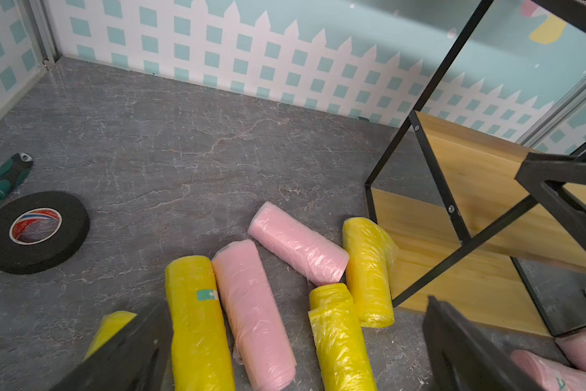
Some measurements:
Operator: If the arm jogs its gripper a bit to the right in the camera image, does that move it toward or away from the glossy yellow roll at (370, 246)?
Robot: toward
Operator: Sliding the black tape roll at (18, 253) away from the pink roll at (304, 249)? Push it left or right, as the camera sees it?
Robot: left
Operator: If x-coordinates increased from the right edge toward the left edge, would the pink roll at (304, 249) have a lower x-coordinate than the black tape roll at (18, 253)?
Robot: yes
